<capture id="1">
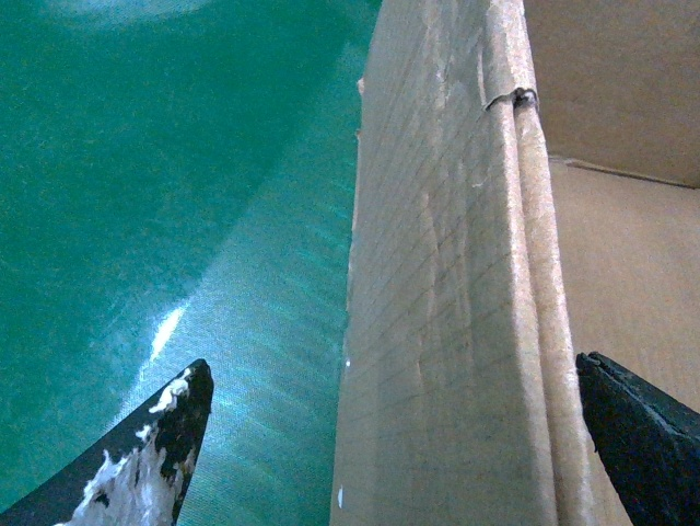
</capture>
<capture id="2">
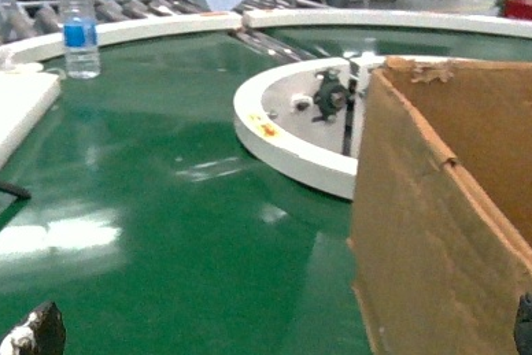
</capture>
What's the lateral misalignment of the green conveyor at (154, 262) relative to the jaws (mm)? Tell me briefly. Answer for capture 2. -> Around 99 millimetres to the left.
